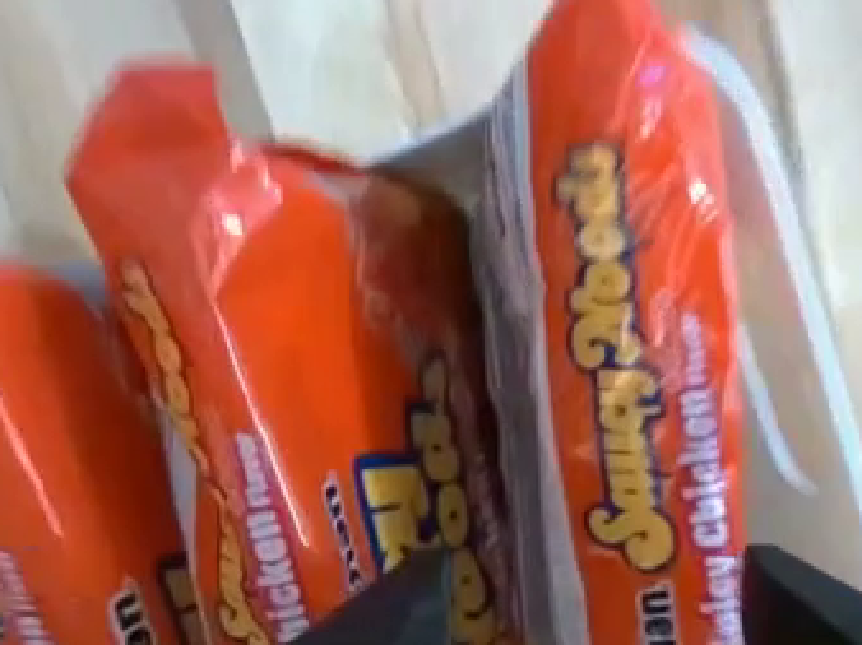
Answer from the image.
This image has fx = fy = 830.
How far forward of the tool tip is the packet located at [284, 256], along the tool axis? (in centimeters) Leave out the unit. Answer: 2.1
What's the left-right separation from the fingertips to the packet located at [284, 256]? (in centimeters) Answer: 4.4 to the left
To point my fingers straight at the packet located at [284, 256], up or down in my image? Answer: up
